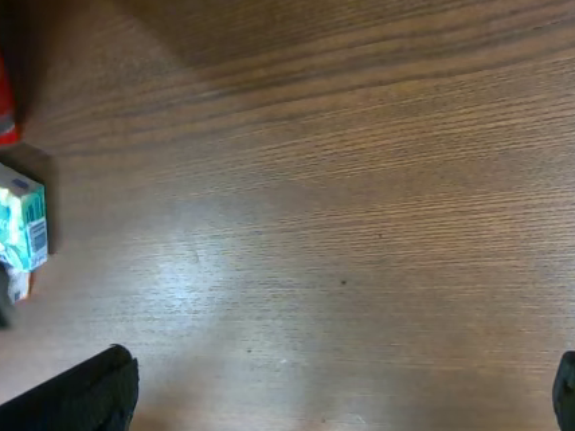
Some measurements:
Prompt: Robot, how far forward along the tool axis is the green packet from your fingertips? Spell it out.
Response: Twenty-two centimetres

Prompt: Measure the sideways offset of the green packet from the jaws. Spell it out.
Response: Twenty-five centimetres left

